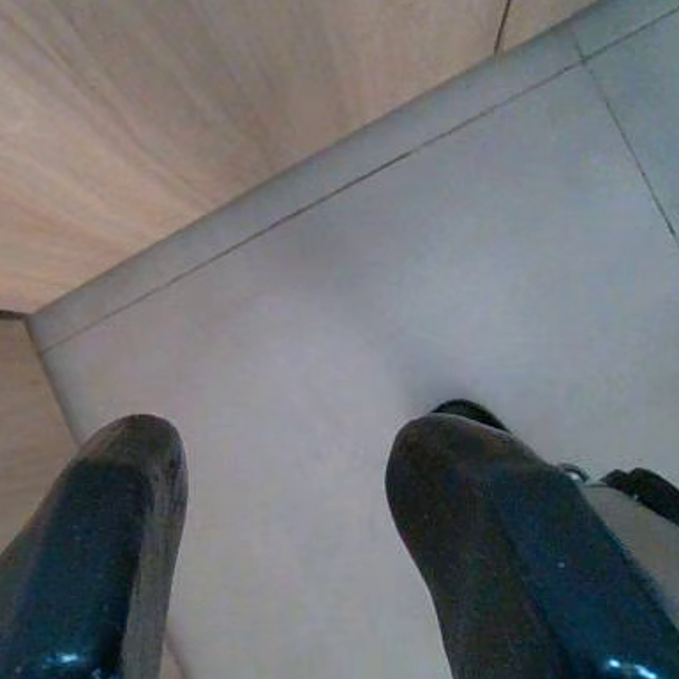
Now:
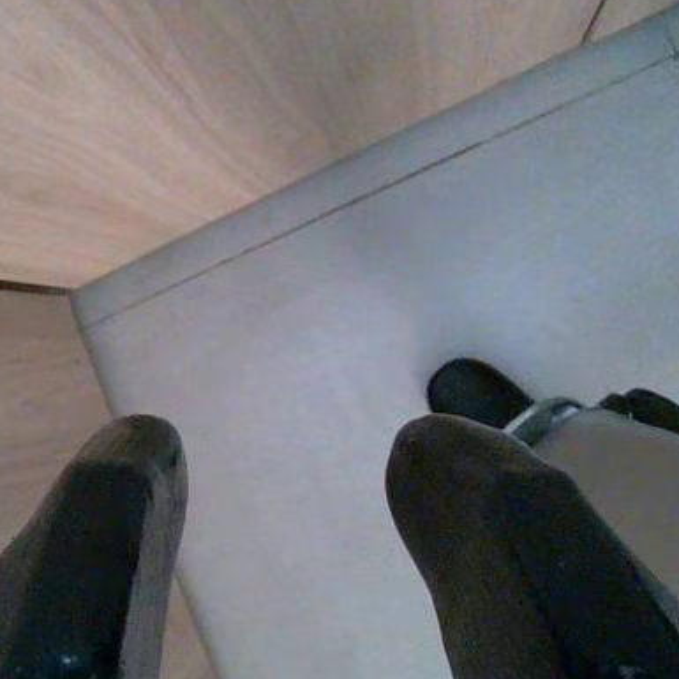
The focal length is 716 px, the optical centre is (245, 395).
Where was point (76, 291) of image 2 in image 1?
[32, 316]
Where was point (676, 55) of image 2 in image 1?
[584, 61]
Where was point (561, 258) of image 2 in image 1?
[495, 256]
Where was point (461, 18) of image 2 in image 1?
[370, 29]
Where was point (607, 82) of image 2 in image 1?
[524, 89]
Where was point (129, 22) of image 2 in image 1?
[44, 34]
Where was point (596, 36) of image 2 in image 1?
[507, 45]
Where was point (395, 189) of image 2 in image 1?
[334, 200]
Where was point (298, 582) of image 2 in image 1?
[266, 589]
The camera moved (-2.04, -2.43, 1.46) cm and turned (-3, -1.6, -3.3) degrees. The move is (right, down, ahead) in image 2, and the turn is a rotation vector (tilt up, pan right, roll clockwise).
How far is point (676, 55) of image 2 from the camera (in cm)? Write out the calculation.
In image 1: (584, 61)
Lens distortion: small
Without the rotation = (584, 61) rotated by (3, 1.6, 3.3) degrees = (639, 31)
Disparity in x = 639 − 676 = -37 px
Pixels from centre = 639 − 245 = 394 px
Depth = (focal length × move right − pixels from centre × move ahead) ÷ disparity = (716 × (-2.04) − 394 × 1.46) ÷ (-37) = (-1460.64 − 575.24) ÷ (-37) = -2035.88 ÷ (-37) = 55.0 cm
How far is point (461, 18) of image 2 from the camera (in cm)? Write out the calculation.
In image 1: (370, 29)
Lens distortion: small
Without the rotation = (370, 29) rotated by (3, 1.6, 3.3) degrees = (417, -13)
Disparity in x = 417 − 461 = -44 px
Pixels from centre = 417 − 245 = 172 px
Depth = (focal length × move right − pixels from centre × move ahead) ÷ disparity = (716 × (-2.04) − 172 × 1.46) ÷ (-44) = (-1460.64 − 251.12) ÷ (-44) = -1711.76 ÷ (-44) = 38.9 cm
